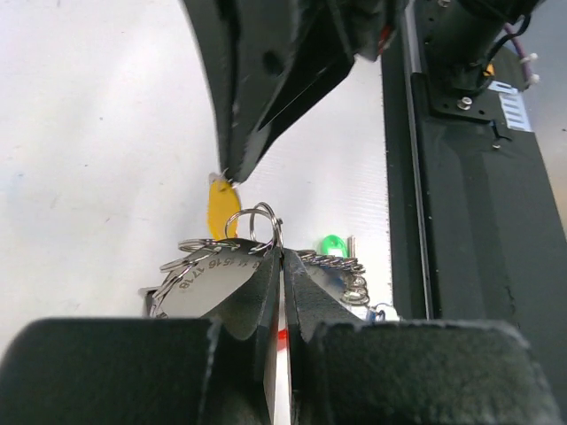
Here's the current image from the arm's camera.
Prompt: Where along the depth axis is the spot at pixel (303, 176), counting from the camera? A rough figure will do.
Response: 0.30 meters

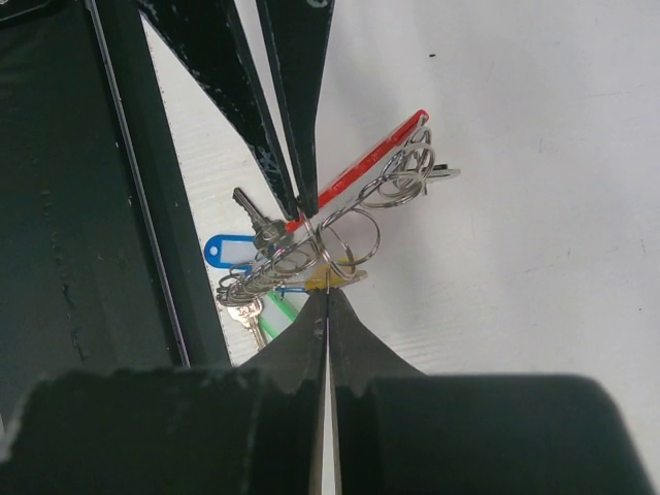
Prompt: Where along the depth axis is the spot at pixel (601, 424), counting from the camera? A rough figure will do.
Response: 0.03 meters

